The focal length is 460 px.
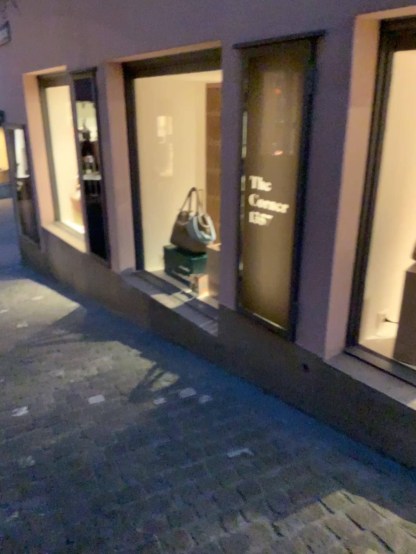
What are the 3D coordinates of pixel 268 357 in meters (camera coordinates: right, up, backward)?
(0.34, -0.48, -2.57)

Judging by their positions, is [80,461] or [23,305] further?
[23,305]

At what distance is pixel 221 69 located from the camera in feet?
7.90

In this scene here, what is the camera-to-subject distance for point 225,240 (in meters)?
2.68

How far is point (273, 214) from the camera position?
229 cm

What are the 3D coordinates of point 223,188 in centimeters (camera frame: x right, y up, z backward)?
(9, 46, -259)

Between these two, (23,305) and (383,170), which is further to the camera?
(23,305)

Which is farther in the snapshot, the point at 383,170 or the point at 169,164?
the point at 169,164

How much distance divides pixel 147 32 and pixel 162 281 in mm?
1815

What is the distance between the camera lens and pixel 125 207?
158 inches

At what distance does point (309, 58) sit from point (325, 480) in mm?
1735

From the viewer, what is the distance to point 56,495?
1.92 meters

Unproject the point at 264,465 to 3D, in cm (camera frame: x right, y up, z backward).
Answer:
(25, -84, -200)

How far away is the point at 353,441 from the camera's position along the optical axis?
2.15 meters

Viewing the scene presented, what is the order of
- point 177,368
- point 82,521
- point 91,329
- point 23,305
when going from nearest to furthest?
point 82,521, point 177,368, point 91,329, point 23,305

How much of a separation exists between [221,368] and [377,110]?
5.74ft

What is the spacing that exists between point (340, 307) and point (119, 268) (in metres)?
2.30

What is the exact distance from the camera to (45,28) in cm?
408

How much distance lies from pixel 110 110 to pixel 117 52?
0.52m

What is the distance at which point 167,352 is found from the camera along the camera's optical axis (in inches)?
131

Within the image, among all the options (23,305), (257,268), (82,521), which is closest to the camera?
(82,521)

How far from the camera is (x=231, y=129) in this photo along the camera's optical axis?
243 cm

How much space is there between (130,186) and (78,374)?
171 centimetres
